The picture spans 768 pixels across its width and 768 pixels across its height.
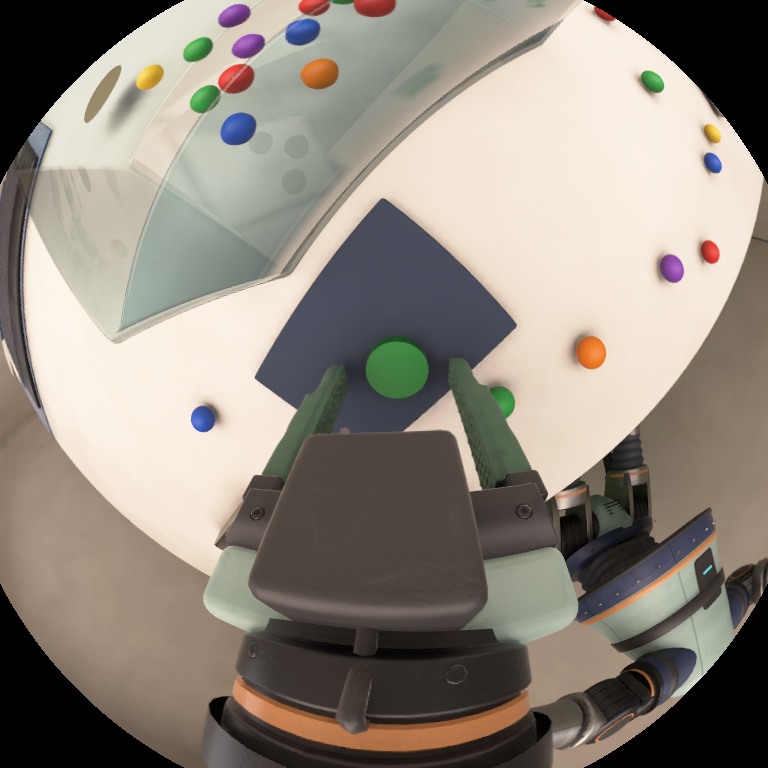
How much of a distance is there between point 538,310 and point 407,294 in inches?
3.75

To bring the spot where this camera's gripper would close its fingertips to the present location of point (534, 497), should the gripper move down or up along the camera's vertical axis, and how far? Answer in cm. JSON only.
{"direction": "down", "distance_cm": 3.6}

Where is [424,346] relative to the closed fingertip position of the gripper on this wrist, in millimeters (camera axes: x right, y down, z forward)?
(18, -17, 0)

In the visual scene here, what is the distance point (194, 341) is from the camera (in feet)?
0.602

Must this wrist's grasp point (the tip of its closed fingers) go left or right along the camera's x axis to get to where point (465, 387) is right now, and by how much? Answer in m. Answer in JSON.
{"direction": "right", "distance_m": 0.032}

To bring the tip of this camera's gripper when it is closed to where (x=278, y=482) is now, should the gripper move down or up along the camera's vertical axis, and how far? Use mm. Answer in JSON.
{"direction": "down", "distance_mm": 40}

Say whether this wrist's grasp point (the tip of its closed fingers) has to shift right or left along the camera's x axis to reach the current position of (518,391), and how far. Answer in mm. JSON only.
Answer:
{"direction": "right", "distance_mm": 99}

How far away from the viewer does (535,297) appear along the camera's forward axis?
15.4 centimetres

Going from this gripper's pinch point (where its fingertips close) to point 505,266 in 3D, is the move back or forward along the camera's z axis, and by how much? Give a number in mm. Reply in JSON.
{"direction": "back", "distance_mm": 22}

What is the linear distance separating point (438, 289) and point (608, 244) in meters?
0.147

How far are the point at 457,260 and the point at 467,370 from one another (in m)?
0.067

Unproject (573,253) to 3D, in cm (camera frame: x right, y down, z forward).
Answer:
(13.4, -9.2, 13.4)

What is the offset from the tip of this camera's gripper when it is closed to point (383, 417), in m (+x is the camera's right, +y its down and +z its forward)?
(-0.009, 0.033, 0.029)

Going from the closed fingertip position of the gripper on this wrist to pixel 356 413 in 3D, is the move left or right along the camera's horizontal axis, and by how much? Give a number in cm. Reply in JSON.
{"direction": "left", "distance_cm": 3.0}

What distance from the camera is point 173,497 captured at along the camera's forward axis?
1.071 ft

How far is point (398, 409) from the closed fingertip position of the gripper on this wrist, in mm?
36

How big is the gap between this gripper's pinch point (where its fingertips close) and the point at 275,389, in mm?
97

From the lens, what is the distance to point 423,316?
6.27 inches

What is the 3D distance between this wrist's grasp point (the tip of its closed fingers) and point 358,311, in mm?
47

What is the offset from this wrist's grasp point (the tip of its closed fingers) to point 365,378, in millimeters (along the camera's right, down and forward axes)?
(-22, 3, 14)
